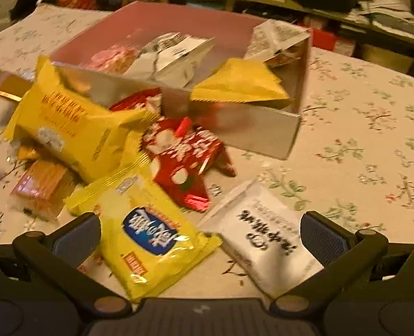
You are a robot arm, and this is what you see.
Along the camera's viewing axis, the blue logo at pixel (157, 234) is 0.170 m out.
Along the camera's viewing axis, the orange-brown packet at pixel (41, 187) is 0.191 m out.
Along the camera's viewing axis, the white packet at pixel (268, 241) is 0.179 m out.
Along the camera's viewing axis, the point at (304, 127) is 0.281 m out.
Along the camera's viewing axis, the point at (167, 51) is 0.283 m out.
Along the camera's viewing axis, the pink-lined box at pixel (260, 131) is 0.235 m out.
